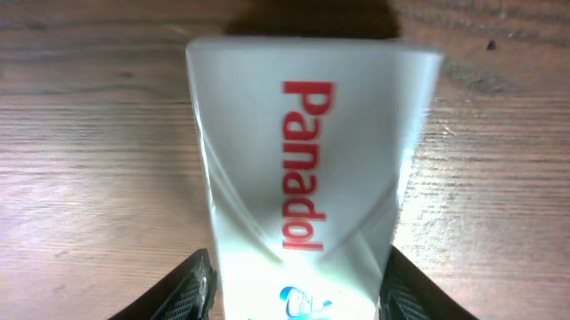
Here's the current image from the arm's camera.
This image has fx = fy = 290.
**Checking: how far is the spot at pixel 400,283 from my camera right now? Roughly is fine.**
7 centimeters

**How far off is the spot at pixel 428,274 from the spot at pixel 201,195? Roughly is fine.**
10 centimeters

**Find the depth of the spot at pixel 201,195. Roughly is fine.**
11 centimeters

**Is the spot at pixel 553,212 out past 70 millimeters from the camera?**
yes

